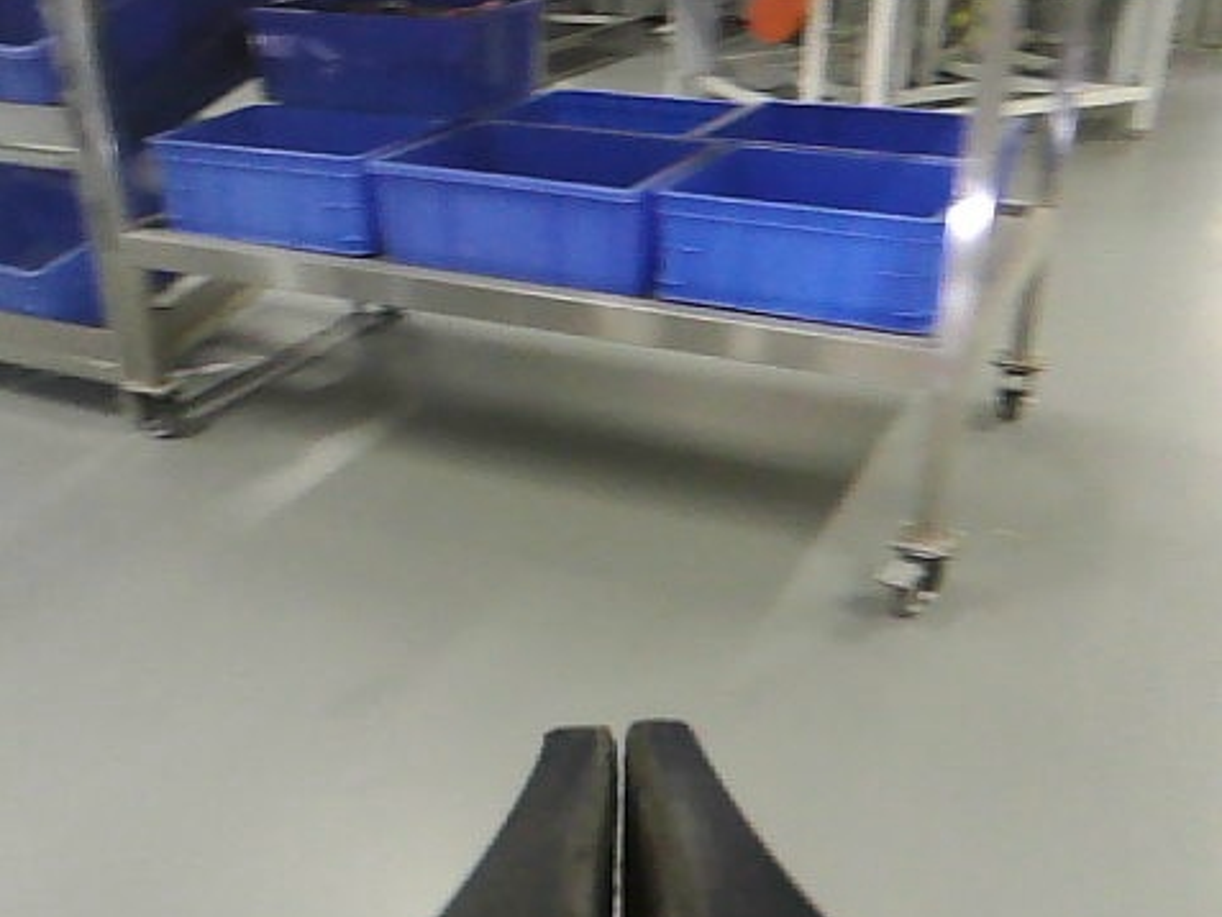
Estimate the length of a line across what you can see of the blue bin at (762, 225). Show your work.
Physical size ≈ 41.4 cm
Edges: (660, 213), (944, 249)
Apparent size = sqrt((944 - 660)^2 + (249 - 213)^2) = 286 px
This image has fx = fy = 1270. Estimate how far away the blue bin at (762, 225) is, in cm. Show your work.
Distance from the camera = focal length * physical size / apparent size = 1270 * 41.4 / 286 = 183.8 cm
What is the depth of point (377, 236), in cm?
212.1
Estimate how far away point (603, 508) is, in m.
2.136
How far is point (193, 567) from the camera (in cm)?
198.4
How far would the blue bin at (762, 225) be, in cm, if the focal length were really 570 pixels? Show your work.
Distance from the camera = focal length * physical size / apparent size = 570 * 41.4 / 286 = 82.5 cm
